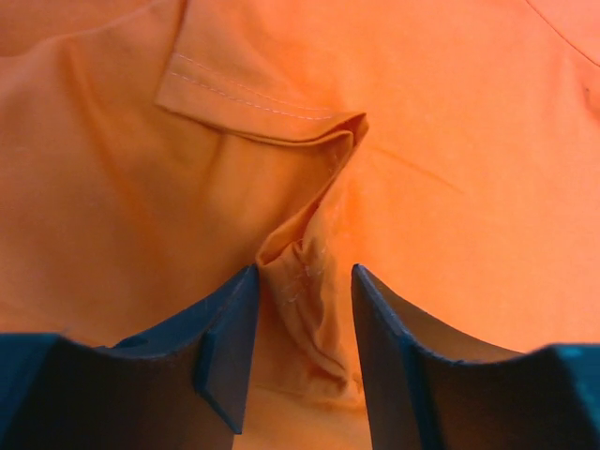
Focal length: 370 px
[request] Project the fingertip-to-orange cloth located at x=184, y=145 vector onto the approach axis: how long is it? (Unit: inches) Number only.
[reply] 1.5
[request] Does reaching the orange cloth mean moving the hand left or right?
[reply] left
